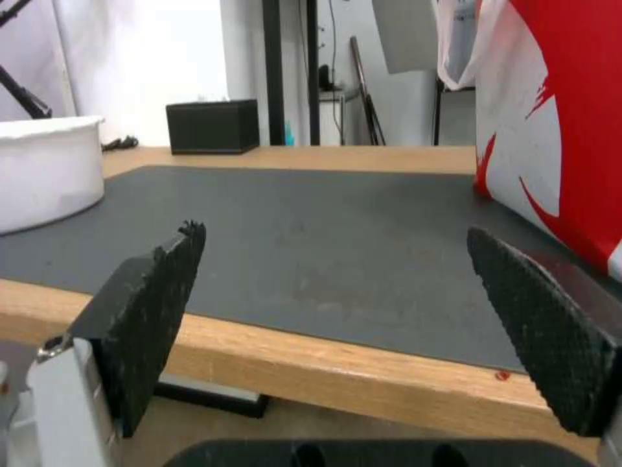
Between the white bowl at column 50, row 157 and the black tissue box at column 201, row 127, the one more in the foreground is the white bowl.
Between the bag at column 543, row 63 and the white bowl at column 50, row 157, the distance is 542 mm.
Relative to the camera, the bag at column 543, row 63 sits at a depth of 250 mm.
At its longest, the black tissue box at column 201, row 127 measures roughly 226 mm.
